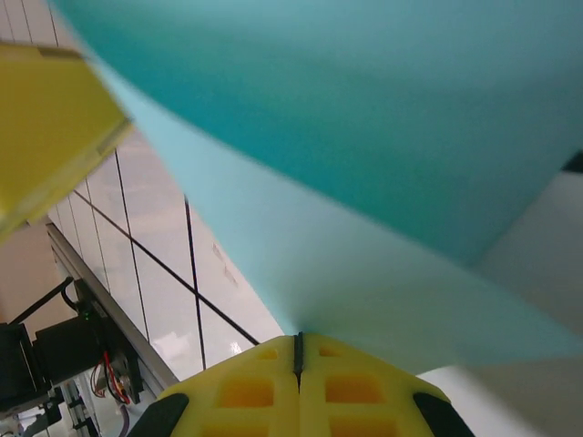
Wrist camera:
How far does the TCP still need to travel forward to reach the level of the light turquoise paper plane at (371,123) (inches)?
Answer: 0.6 inches
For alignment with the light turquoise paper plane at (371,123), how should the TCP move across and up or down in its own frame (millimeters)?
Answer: 16 millimeters to the right / 56 millimeters up
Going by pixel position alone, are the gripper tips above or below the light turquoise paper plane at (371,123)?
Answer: below
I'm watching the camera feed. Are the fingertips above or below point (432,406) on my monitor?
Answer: above
